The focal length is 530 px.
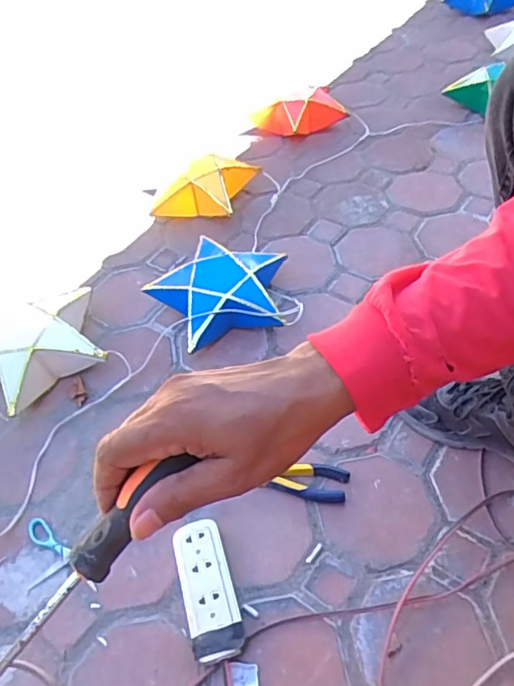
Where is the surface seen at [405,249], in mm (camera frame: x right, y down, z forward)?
(288, -181, 1027)

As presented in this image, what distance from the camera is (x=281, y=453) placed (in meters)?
0.282

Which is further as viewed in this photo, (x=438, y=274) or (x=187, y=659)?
(x=187, y=659)

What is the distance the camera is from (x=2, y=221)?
1181mm

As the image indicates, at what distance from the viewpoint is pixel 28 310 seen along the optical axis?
2.853 ft

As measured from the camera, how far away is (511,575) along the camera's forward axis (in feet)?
2.050

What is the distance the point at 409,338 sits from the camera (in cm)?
29.3

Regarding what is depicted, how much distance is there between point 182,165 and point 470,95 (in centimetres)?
78.1

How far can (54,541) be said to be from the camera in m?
0.706

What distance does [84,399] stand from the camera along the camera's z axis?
85.8 cm

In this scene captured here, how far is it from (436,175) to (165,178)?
81.9 cm

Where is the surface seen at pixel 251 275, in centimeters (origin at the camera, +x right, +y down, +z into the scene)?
(-0.9, -11.4, 89.2)

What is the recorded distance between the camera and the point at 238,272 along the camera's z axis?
905 millimetres

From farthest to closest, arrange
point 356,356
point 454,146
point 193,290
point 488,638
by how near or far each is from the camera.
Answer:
point 454,146 → point 193,290 → point 488,638 → point 356,356

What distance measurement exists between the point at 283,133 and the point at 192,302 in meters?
0.665

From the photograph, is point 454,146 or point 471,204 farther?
point 454,146

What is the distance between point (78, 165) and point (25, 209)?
0.162m

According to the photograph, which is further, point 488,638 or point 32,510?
point 32,510

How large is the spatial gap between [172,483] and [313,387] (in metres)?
0.090

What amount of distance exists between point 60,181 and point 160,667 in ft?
3.162

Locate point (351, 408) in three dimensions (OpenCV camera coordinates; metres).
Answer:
(0.054, 0.037, 0.303)

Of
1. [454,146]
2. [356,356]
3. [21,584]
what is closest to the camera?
[356,356]

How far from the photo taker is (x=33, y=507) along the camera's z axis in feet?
2.459
